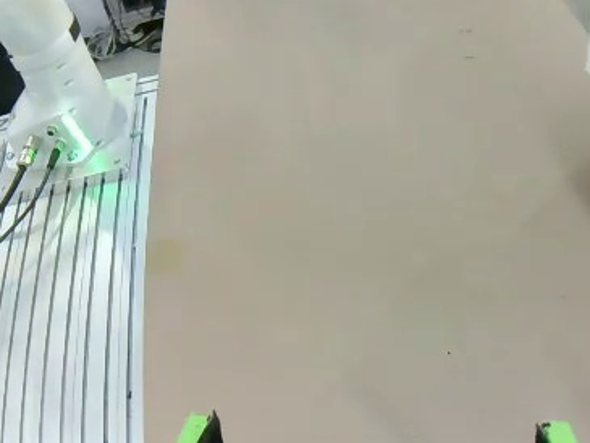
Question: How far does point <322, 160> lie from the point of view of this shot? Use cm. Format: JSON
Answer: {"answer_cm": 63.0}

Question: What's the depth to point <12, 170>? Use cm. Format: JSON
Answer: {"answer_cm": 91.2}

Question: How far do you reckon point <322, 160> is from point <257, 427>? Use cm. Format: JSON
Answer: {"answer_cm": 30.0}

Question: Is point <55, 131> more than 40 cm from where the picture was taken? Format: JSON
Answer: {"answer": true}

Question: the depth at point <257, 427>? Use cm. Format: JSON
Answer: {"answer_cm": 46.1}

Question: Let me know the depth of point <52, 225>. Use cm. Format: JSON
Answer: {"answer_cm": 82.9}

